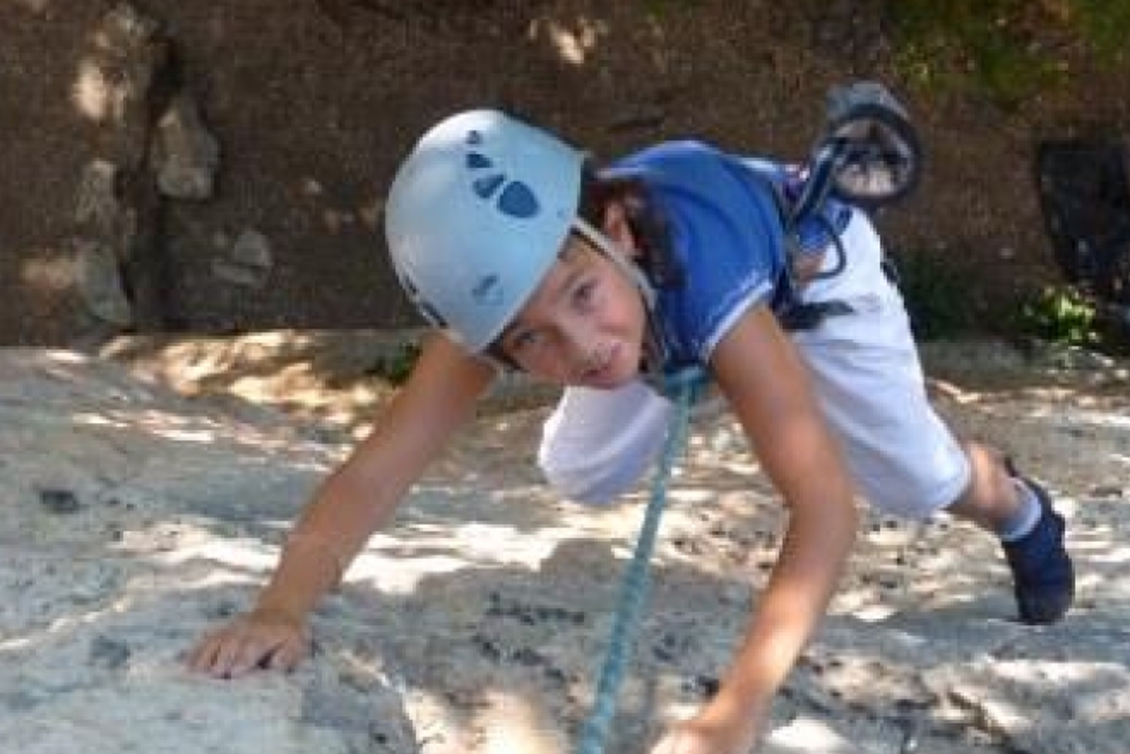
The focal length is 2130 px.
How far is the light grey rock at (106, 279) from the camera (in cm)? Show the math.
Edge pixels: (89, 240), (114, 327)
Real span ≈ 29.6 cm
Apparent span = √((114 - 89)² + (327 - 240)²) = 91 px
Depth = focal length × real span / apparent span = 2130 × 29.6 / 91 = 692.8 cm
